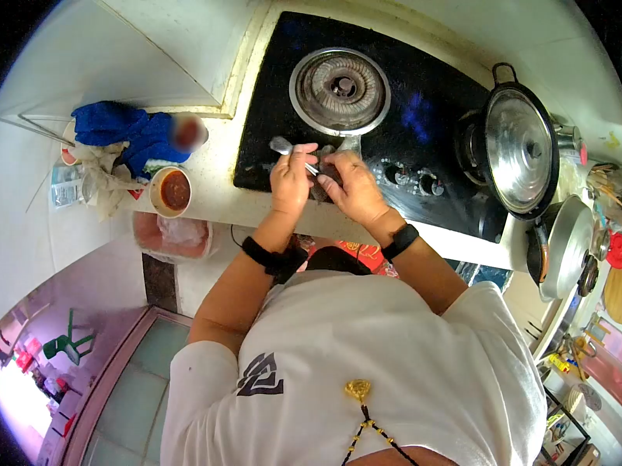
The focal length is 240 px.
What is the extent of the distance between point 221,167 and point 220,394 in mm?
413

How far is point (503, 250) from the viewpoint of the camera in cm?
60.8

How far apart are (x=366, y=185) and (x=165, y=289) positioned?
1.43 metres

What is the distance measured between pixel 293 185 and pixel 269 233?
79 millimetres

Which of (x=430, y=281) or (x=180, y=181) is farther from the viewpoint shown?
(x=180, y=181)

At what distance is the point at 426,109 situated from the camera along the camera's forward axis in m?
0.45

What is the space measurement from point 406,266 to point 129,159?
0.58 m

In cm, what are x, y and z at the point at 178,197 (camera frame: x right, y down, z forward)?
(-28.4, -7.9, 45.2)

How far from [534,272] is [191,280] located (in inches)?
68.48

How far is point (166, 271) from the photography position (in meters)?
1.29

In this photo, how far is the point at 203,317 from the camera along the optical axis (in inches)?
11.89

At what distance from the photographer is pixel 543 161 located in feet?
1.17

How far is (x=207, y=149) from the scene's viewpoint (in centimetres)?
44.8

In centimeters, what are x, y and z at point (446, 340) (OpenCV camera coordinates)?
(12.8, 10.0, 18.3)

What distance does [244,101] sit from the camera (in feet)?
1.40

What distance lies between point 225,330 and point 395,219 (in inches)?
12.05

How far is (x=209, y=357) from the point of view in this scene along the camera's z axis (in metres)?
0.24

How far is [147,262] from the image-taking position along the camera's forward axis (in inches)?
52.09

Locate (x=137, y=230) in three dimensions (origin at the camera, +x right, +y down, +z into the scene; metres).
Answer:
(-0.483, -0.016, 0.537)
